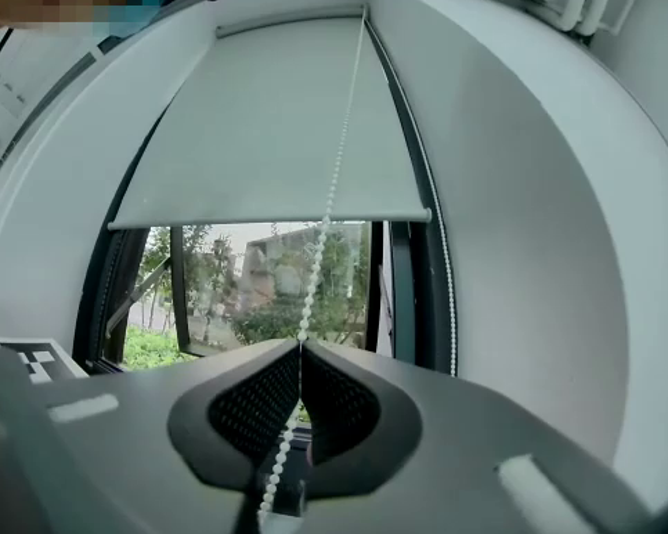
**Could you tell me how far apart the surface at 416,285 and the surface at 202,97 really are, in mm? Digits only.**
754

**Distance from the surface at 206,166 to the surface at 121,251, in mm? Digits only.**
343

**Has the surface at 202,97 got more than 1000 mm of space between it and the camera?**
nope

